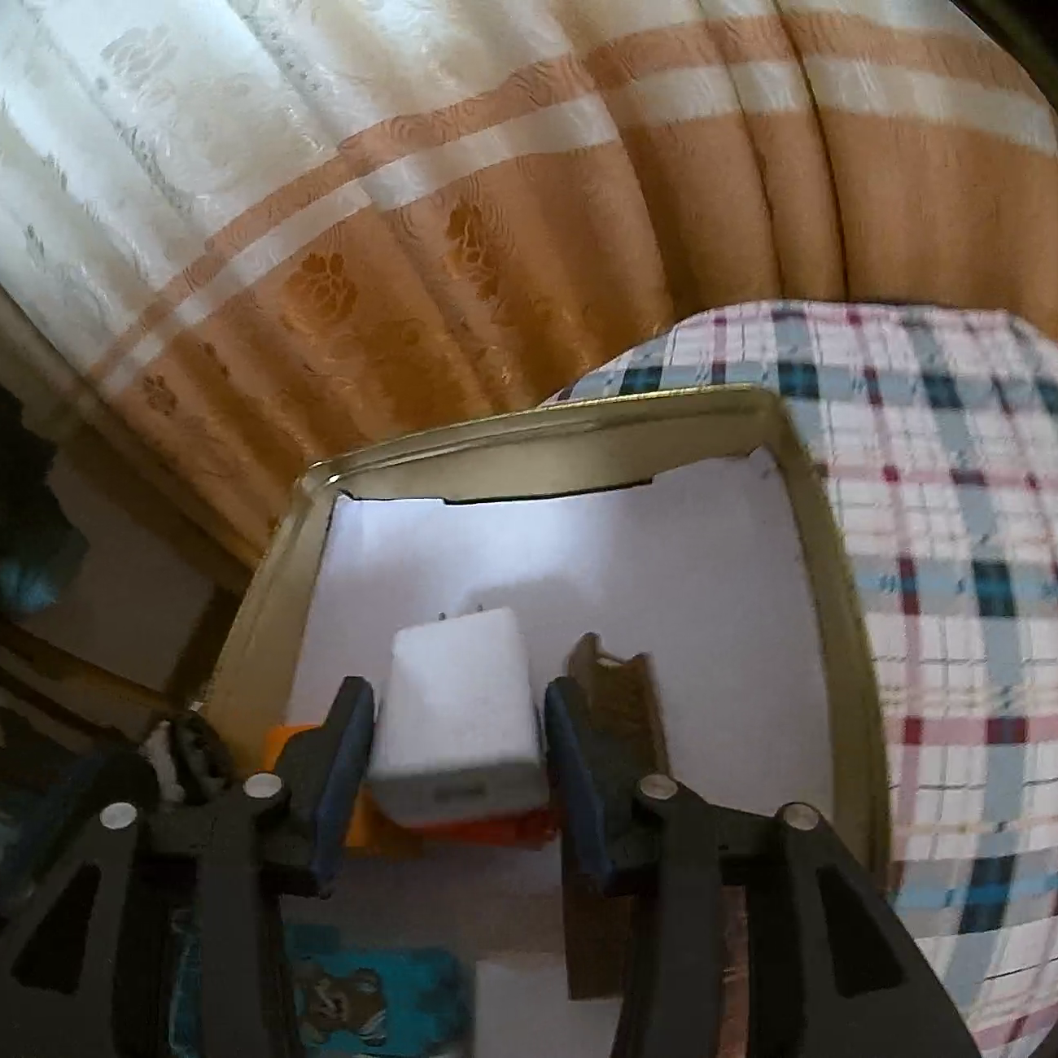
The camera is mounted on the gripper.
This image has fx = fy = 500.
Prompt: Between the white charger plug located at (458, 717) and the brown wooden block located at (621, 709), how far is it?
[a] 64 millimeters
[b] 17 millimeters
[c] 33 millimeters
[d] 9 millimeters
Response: a

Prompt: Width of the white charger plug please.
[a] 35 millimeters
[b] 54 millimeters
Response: a

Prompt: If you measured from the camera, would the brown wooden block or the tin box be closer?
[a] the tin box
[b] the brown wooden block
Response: b

